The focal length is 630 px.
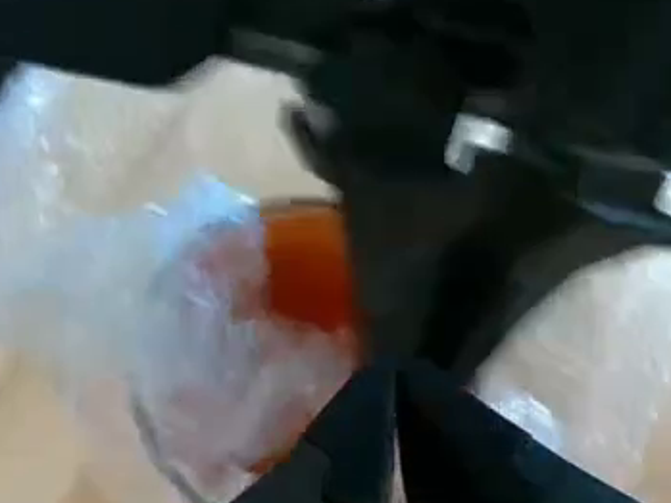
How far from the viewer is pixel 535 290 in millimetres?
123

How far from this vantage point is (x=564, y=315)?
23.6 centimetres

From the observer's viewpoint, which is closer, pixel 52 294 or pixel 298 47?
pixel 298 47

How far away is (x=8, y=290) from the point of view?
0.724 feet

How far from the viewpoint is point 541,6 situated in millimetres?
88

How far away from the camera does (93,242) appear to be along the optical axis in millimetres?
230

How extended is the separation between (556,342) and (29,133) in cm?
21.5

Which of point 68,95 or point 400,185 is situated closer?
point 400,185

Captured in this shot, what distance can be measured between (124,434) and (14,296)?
0.063 m

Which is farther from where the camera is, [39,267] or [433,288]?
[39,267]

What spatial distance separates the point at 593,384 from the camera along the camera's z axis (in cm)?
22.9

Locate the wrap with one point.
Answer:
(312,392)

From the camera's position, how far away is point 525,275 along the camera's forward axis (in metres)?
0.121

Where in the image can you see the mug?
(304, 277)

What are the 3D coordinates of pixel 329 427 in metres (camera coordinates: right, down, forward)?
(-0.001, 0.022, 0.076)

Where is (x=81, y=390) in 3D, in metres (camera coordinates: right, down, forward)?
(-0.086, 0.048, 0.212)

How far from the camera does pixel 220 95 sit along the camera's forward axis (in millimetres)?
257

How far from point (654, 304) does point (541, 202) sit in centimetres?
15.6

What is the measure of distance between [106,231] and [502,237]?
161mm
